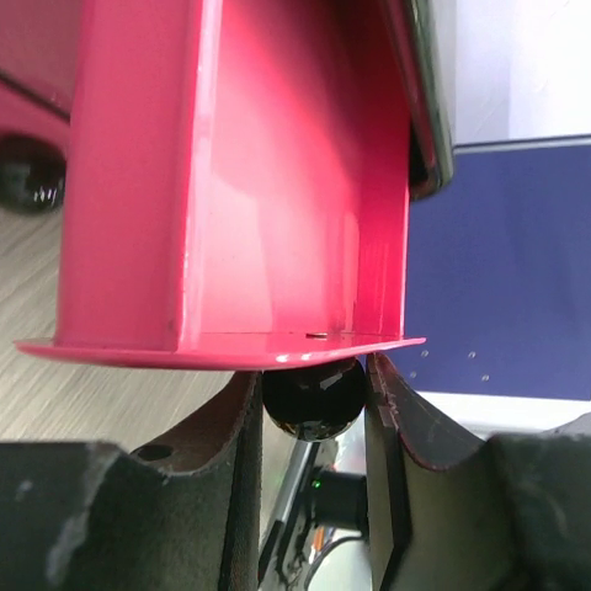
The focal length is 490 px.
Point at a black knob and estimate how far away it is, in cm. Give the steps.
Pixel: (20, 169)
Edge pixels: (22, 136), (22, 213)
Size in the image = 213 - 136 = 77 px
Actual size ≈ 2.7 cm
Distance = focal length × actual size / size in the image = 490 × 2.7 / 77 = 17.2 cm
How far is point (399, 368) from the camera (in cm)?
58.7
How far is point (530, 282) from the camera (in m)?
0.49
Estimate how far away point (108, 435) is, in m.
0.26
